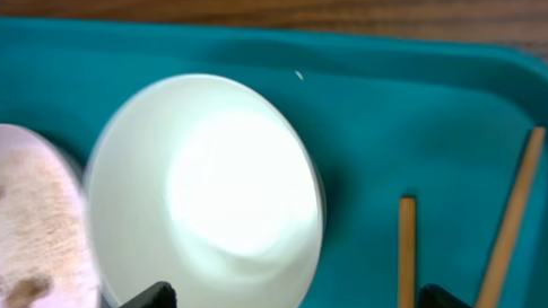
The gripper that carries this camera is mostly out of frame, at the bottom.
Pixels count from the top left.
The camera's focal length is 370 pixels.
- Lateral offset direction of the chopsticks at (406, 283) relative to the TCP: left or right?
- Right.
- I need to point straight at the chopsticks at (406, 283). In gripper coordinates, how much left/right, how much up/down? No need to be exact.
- The gripper should go 5 cm right and 5 cm down.
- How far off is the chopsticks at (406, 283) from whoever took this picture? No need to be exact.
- Close to 17 cm.
